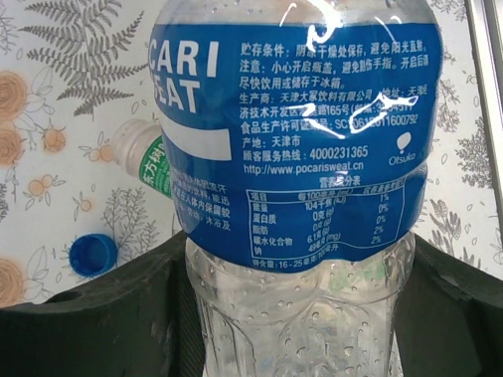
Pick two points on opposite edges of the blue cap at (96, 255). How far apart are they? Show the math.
Physical span: about 3.2 cm
Opposite edges: (70, 255), (115, 255)
Span in the image = 115 - 70 = 45 px
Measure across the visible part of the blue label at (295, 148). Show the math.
Physical span: about 4.4 cm
Opposite edges: (295, 26), (296, 271)
Span in the image = sqrt((296 - 295)^2 + (271 - 26)^2) = 245 px
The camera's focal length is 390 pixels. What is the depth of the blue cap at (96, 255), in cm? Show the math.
Distance = focal length * physical span / span in the image = 390 * 3.2 / 45 = 27.7 cm
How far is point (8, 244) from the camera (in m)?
0.29
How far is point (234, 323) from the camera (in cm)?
9.0
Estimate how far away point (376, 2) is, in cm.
6.7
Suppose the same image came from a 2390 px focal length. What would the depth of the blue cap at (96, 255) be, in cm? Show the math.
Distance = focal length * physical span / span in the image = 2390 * 3.2 / 45 = 170.0 cm
